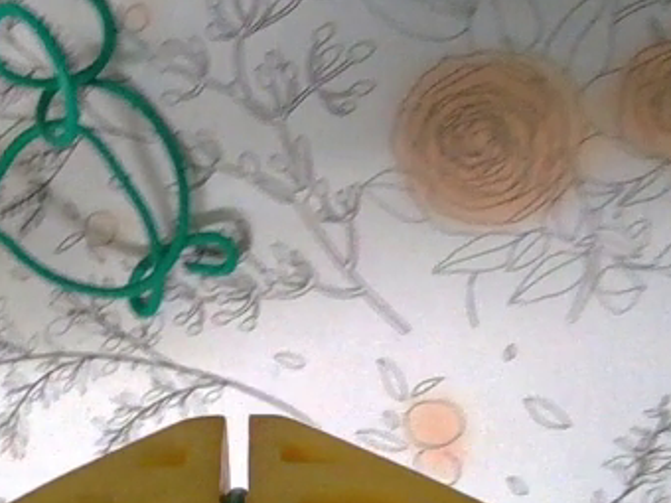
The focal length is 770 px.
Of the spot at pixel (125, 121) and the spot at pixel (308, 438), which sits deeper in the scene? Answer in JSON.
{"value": "spot at pixel (125, 121)"}
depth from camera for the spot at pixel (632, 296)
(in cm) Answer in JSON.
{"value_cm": 17.3}
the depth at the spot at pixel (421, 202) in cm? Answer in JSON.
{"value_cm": 17.9}
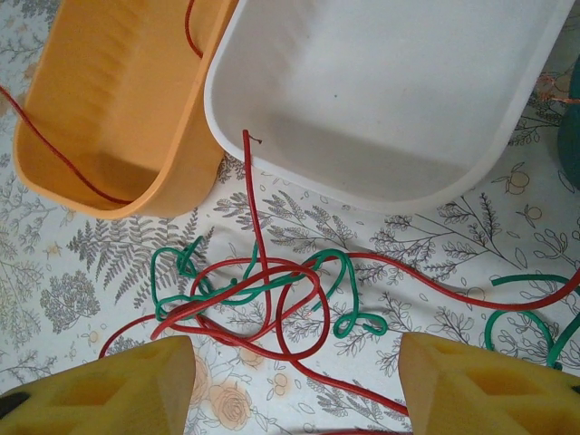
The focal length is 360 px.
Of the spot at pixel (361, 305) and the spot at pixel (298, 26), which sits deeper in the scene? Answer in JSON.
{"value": "spot at pixel (298, 26)"}
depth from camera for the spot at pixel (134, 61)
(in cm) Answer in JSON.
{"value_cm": 32.2}
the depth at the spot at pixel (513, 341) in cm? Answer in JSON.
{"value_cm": 18.6}
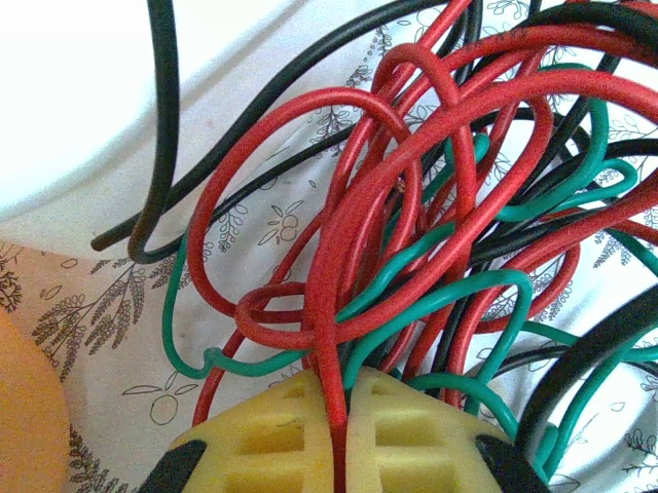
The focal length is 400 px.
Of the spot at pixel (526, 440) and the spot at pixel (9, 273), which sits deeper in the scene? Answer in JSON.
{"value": "spot at pixel (9, 273)"}
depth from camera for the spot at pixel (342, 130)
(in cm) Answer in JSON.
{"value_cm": 13.2}
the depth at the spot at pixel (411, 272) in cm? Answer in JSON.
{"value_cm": 8.0}
